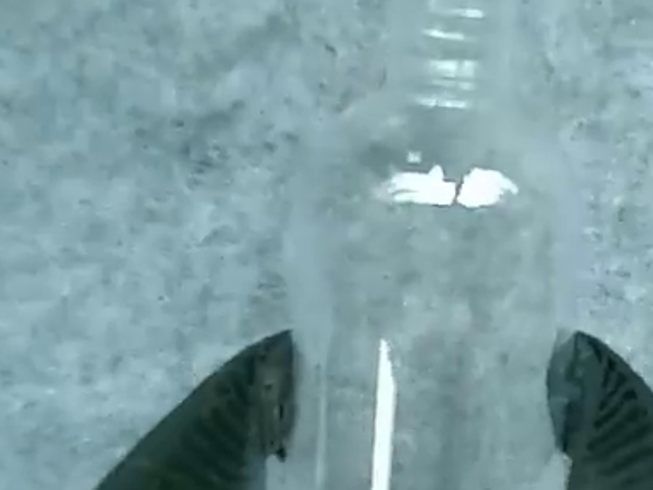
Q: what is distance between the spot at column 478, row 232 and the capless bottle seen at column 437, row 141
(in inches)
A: ~0.6 in.
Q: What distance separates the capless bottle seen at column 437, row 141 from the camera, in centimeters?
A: ~12.1 cm.
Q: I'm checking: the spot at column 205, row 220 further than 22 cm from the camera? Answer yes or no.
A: No.
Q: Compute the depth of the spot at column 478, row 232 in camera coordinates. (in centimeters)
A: ~12.2 cm.
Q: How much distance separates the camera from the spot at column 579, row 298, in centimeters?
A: ~13.0 cm.
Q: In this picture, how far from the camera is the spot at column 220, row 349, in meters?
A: ~0.136 m.
